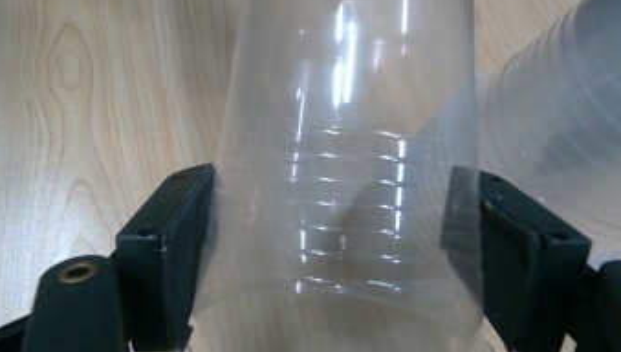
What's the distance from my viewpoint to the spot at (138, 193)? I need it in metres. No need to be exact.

0.18

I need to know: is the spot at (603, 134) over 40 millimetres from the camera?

Yes

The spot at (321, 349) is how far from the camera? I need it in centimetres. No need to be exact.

18

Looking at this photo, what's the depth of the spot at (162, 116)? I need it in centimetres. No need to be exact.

20

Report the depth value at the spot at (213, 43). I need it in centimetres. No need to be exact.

23

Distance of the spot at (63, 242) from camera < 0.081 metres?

No

